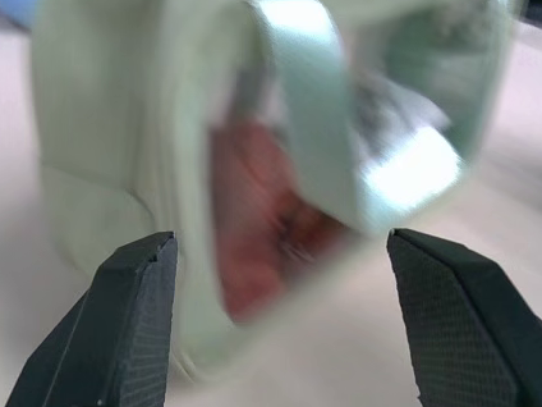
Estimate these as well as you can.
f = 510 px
Pixel (405, 287) from pixel (118, 156), distance?
A. 8.3 inches B. 1.7 inches C. 3.8 inches
Answer:
C.
Distance from camera: which is greater, pixel (481, 30) or pixel (482, 367)?
A. pixel (481, 30) B. pixel (482, 367)
Answer:
A.
Tell me the distance from the viewpoint to pixel (405, 287).
A. 10.4 inches B. 2.4 inches C. 6.4 inches D. 3.9 inches
Answer:
D.
How far from the camera would you say pixel (450, 65) is?
A. 2.2 inches B. 4.4 inches C. 8.7 inches D. 17.2 inches
Answer:
C.
